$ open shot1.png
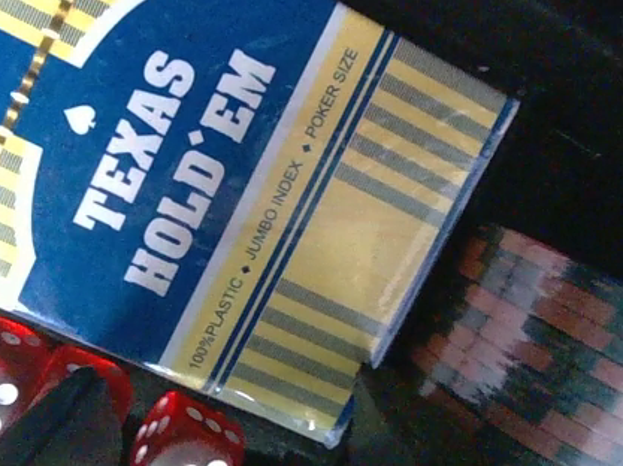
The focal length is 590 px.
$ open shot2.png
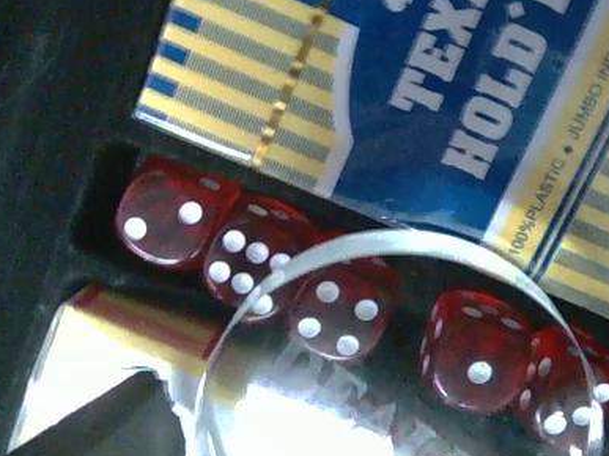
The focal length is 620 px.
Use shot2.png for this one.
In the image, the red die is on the right.
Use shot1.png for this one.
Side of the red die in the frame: left.
